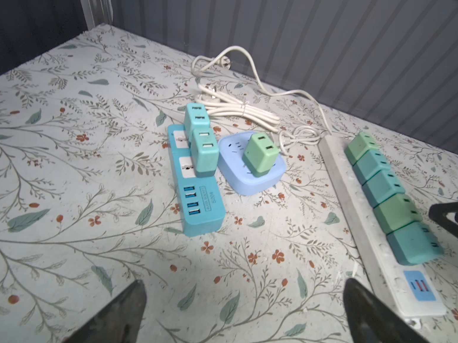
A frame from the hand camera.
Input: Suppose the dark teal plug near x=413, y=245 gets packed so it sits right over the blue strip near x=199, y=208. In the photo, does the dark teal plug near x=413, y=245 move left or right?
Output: left
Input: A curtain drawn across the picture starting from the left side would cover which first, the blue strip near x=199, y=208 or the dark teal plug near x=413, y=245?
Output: the blue strip
